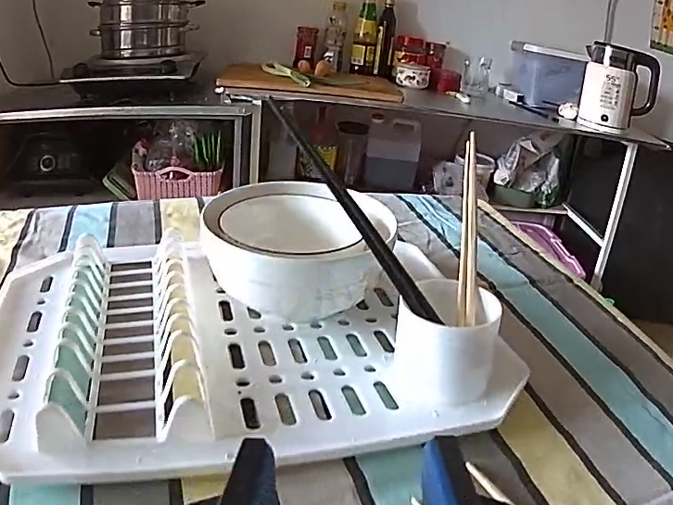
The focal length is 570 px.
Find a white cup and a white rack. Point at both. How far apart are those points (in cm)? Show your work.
White cup: at (443, 365), depth ≈ 35.4 cm
White rack: at (113, 361), depth ≈ 38.0 cm
Difference in the image plane ≈ 22.5 cm
Depth difference = 38.0 − 35.4 = 2.6 cm
Total distance = √(difference in the image plane² + depth difference²) = √(22.5² + 2.6²) = 22.6 cm
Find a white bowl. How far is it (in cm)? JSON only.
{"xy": [294, 227], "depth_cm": 47.9}
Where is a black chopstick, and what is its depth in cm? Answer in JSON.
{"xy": [371, 235], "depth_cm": 37.0}
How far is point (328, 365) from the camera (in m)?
0.40
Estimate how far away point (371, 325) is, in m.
0.46
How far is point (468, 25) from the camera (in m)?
1.59
